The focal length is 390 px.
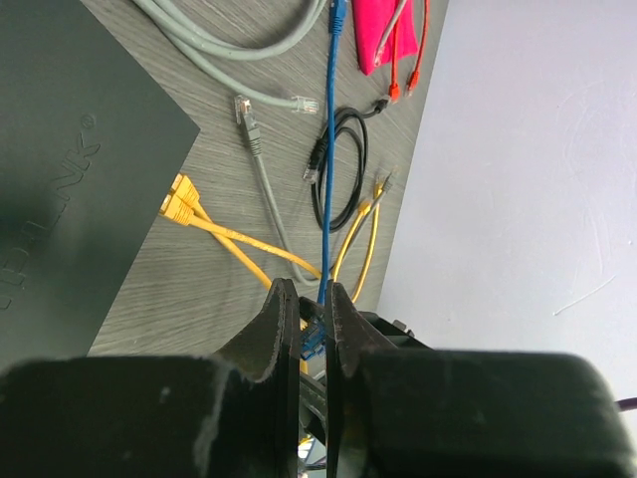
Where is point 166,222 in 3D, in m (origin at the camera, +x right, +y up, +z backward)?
(-0.093, 0.011, -0.238)

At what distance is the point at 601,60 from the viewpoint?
0.656 metres

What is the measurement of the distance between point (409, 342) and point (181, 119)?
172 millimetres

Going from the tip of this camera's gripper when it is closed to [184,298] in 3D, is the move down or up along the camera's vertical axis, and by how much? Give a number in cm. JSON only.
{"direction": "down", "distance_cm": 2.1}

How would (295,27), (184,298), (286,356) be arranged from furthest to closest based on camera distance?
(295,27) > (184,298) > (286,356)

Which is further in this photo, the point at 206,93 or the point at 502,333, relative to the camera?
the point at 502,333

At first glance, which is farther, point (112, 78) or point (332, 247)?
point (332, 247)

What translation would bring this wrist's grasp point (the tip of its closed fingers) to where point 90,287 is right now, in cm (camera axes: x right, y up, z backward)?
(-9.9, -0.2, -2.4)

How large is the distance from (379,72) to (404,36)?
2.31 inches

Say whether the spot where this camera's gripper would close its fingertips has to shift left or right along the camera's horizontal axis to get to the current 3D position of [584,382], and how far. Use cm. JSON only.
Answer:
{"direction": "right", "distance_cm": 2.6}

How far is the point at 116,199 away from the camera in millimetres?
176

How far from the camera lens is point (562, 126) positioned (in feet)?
2.215

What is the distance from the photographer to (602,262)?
64.4 centimetres

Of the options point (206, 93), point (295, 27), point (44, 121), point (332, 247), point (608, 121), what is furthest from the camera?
point (608, 121)

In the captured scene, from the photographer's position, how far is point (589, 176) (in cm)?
65.6

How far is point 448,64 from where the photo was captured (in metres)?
0.759

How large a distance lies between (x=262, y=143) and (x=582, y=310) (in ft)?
2.068

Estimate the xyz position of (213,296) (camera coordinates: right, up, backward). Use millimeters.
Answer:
(-80, -42, -296)

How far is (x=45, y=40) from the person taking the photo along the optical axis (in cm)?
13.6

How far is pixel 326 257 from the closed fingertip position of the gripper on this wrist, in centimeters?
30.6

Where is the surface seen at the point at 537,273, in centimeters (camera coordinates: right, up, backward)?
(38.5, -5.7, -68.4)

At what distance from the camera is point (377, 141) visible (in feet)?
1.802

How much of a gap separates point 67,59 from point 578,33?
2.669 ft

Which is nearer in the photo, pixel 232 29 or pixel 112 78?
pixel 112 78

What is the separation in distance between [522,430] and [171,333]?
265mm

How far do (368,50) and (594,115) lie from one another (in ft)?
1.564

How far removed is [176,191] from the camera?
21.8 cm
